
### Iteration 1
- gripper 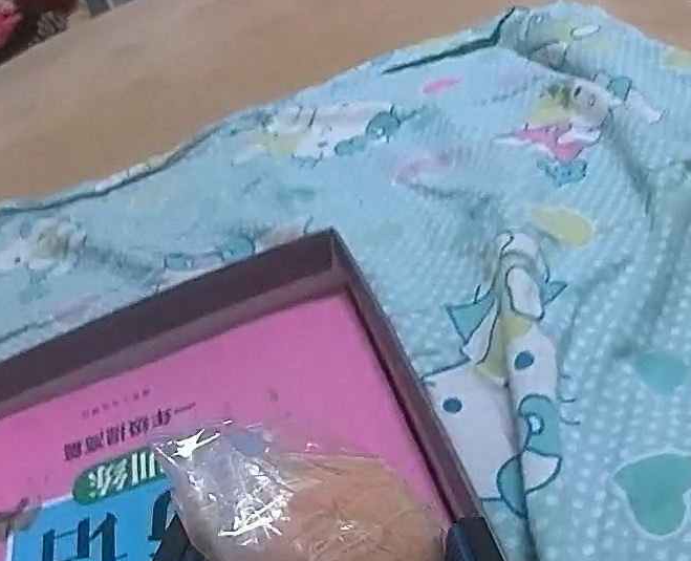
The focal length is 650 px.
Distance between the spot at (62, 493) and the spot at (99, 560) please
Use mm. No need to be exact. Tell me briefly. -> About 42 mm.
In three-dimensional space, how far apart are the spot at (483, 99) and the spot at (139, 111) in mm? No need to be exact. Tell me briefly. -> Around 379 mm.
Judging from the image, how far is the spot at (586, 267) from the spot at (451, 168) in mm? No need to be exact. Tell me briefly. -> It comes to 120 mm.
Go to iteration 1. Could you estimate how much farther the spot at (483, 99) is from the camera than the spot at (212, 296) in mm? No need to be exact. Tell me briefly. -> Something like 130 mm.

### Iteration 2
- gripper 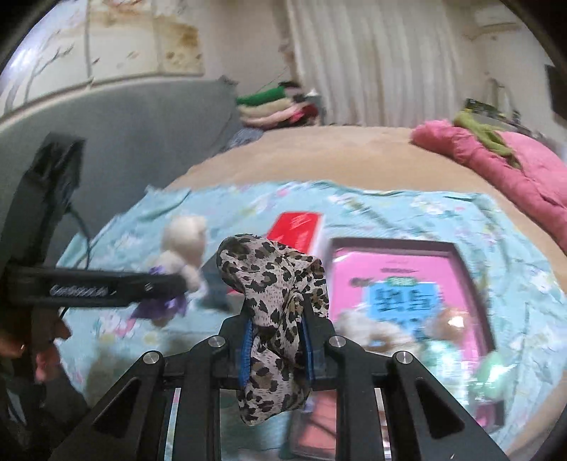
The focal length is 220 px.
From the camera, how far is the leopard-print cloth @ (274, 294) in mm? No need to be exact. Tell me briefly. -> I'd estimate 98 mm.
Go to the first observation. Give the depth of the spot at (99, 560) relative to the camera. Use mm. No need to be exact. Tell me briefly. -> That's 198 mm.
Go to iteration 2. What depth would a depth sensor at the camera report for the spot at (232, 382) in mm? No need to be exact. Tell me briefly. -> 63 mm from the camera.
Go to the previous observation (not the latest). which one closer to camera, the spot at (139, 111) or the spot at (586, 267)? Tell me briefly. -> Should be the spot at (586, 267).
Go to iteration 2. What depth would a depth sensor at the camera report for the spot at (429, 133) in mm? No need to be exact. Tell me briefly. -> 776 mm from the camera.
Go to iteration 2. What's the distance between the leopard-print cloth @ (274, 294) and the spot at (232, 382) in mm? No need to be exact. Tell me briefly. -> Close to 45 mm.
